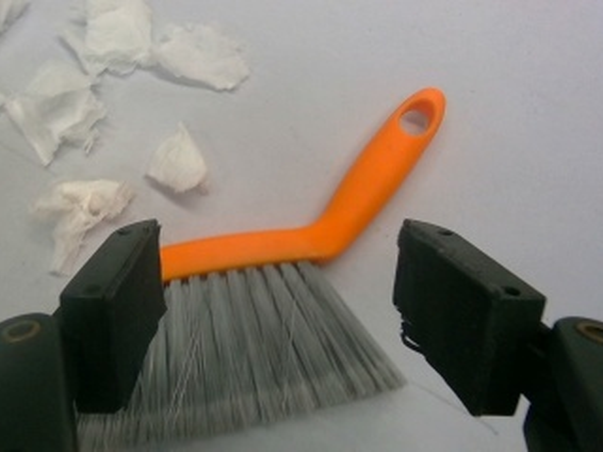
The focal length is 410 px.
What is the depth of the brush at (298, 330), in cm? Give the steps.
Real size ~ 8.0 cm
Opposite edges: (239, 234), (341, 401)
Size in pixels = sqrt((341 - 239)**2 + (401 - 234)**2) = 196 px
Distance from the camera = focal length * real size / size in pixels = 410 * 8.0 / 196 = 16.7 cm
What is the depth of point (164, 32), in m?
0.241
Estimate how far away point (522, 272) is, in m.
0.191
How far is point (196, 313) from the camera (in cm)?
17.2
